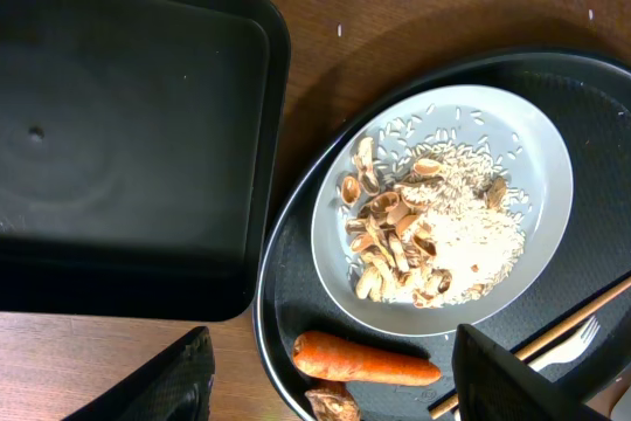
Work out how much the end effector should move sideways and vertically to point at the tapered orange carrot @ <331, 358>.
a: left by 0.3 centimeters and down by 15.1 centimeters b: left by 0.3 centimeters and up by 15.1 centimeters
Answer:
a
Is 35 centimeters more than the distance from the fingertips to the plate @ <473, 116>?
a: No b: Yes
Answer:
b
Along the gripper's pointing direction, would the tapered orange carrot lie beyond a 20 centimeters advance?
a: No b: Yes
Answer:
a
